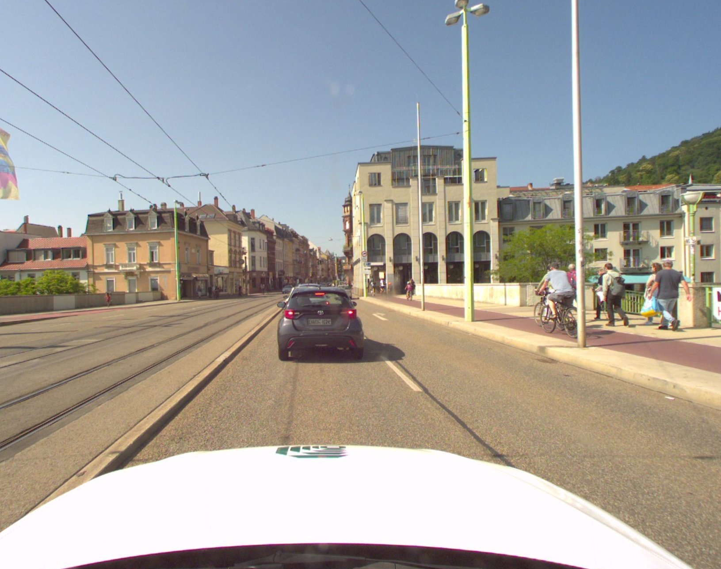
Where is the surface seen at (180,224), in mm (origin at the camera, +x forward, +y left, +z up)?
(49616, 22058, 7194)

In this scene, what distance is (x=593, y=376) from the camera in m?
7.47

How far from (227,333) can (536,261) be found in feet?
113

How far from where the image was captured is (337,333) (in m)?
8.41

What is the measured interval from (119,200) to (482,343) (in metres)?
56.9

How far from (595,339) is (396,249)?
3858 cm

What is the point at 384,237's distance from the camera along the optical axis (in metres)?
48.0

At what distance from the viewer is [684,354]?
8.15 m

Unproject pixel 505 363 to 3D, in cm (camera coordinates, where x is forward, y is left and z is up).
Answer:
(858, -268, -149)

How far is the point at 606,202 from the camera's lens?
49688 mm

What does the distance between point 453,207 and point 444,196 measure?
155 centimetres

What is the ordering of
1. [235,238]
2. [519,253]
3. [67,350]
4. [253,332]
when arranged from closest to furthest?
[67,350]
[253,332]
[519,253]
[235,238]

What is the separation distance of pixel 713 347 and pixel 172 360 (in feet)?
33.2

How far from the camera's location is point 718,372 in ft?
22.1

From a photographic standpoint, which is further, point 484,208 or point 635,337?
point 484,208

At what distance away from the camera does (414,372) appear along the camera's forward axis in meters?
7.62

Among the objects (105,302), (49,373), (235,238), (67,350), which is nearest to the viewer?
(49,373)

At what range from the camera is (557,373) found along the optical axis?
7.66 meters

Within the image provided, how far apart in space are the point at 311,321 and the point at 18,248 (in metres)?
60.5

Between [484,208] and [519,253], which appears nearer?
[519,253]

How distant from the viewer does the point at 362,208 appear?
1740 inches

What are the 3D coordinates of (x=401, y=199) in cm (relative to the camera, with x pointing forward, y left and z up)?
(4809, -416, 919)

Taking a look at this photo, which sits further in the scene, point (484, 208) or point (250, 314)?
point (484, 208)
